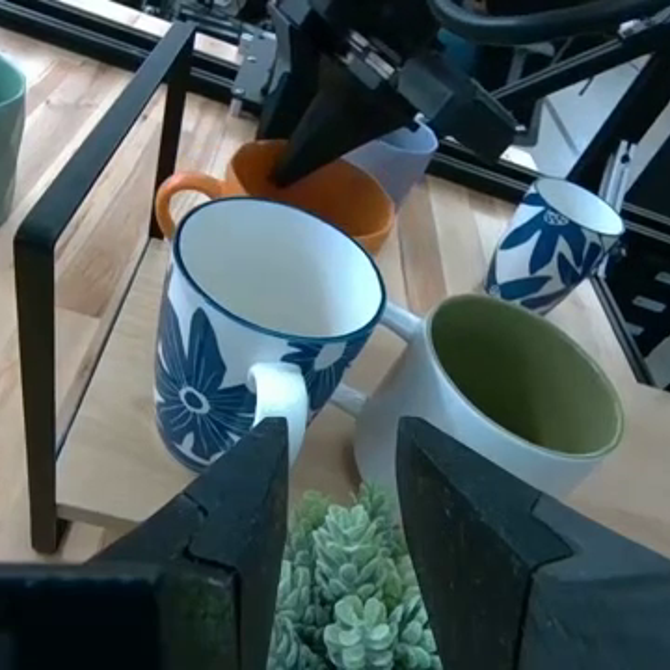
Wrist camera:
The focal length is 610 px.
**Suppose you stand behind the camera facing the same way. Which shoulder, left or right, is the patterned mug at (x=564, y=226) closer to?**
Right

**If a box is put right beside the patterned mug at (x=564, y=226) on its left-hand side in the picture, is it horizontally closer to the orange mug at (x=337, y=192) than the patterned mug at (x=564, y=226) is?**
Yes

